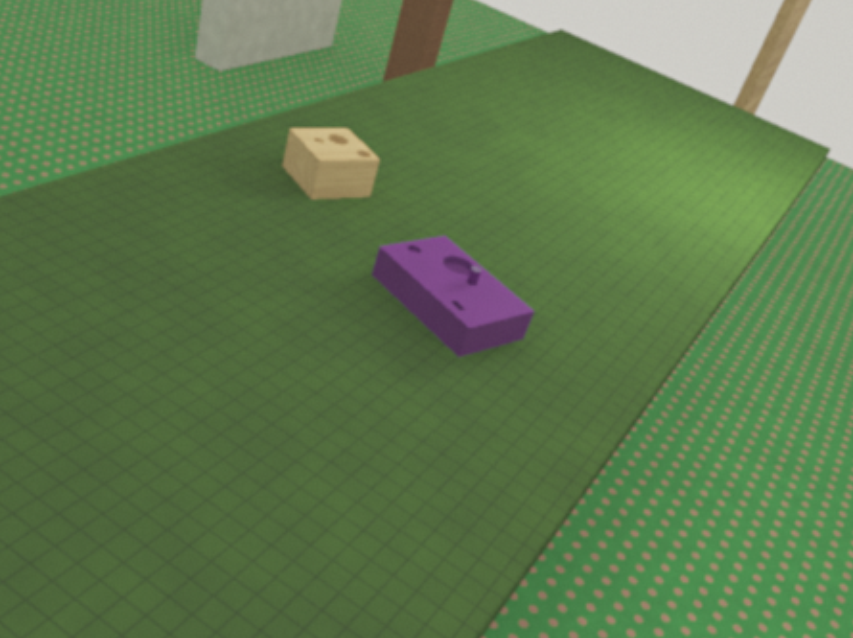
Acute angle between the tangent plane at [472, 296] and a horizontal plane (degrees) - 0°
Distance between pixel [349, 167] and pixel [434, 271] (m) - 0.23 meters
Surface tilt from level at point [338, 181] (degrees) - 90°
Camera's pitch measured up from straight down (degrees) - 58°
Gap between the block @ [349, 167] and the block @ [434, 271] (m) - 0.16 meters
